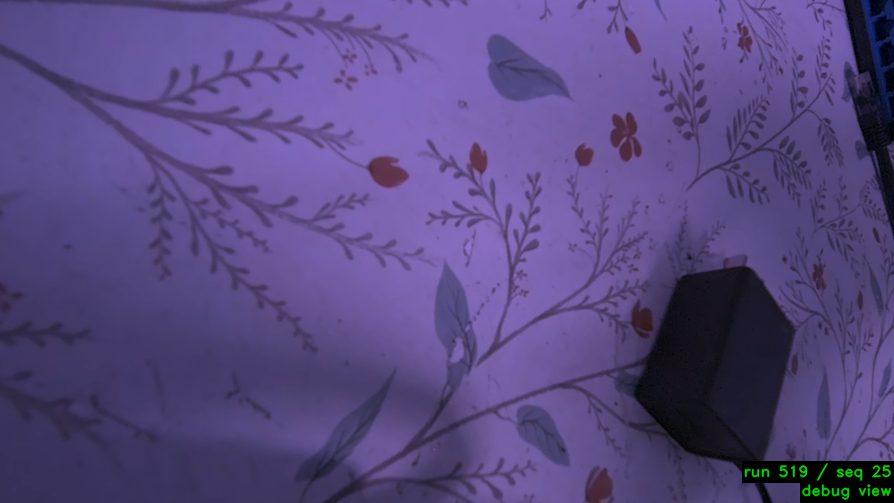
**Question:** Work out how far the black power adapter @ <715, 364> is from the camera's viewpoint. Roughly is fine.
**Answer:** Maybe 5 inches.

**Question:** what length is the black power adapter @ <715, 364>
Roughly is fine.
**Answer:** Probably 2 inches.

